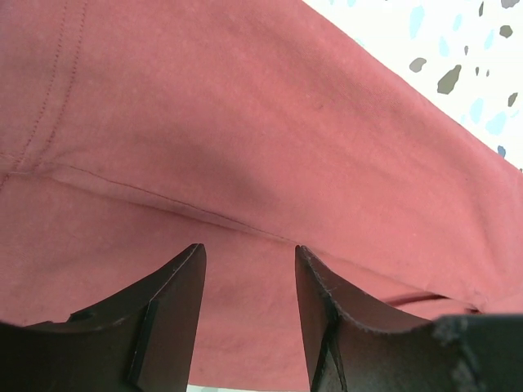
### Please find the distance between the red cloth at (231, 126) and the gripper's fingertips. Report lengths in m. Digits only.
0.068

